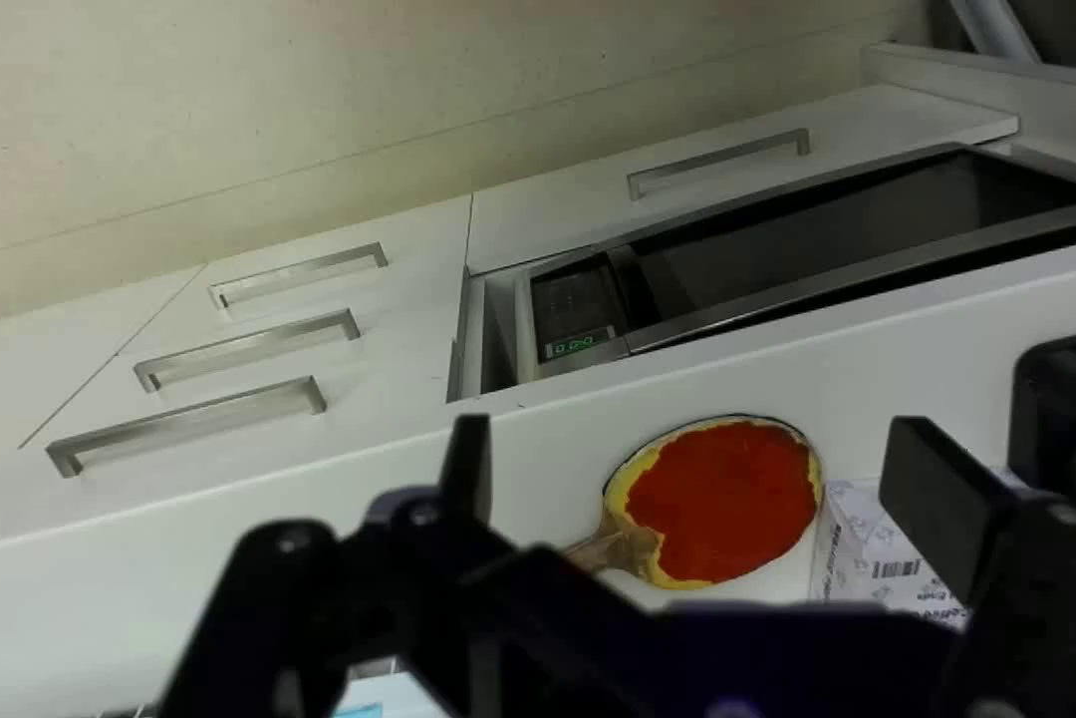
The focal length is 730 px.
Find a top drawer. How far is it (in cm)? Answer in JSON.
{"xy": [549, 212], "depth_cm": 101.9}
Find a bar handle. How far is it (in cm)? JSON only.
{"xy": [288, 397], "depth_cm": 61.9}
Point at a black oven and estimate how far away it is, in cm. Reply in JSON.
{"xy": [943, 210], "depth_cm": 70.7}
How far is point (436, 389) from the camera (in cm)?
60.8
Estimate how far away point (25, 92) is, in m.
1.191
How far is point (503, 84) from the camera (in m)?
1.225
